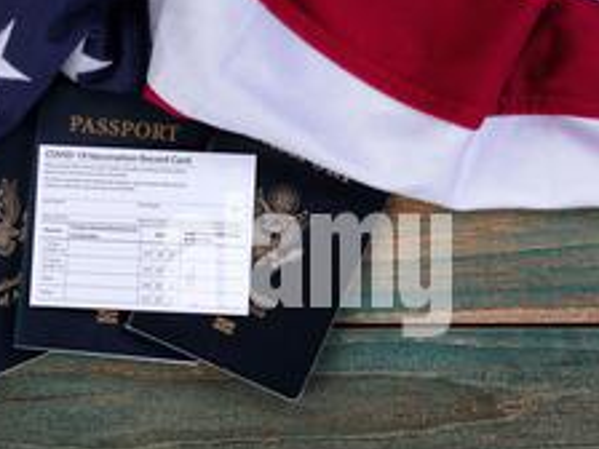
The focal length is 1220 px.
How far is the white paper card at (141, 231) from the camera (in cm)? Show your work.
Opposite edges: (32, 229), (255, 229)
Actual size ~ 13.4 cm
Size in the image = 255 - 32 = 223 px
Distance from the camera = focal length * actual size / size in the image = 1220 * 13.4 / 223 = 73.3 cm
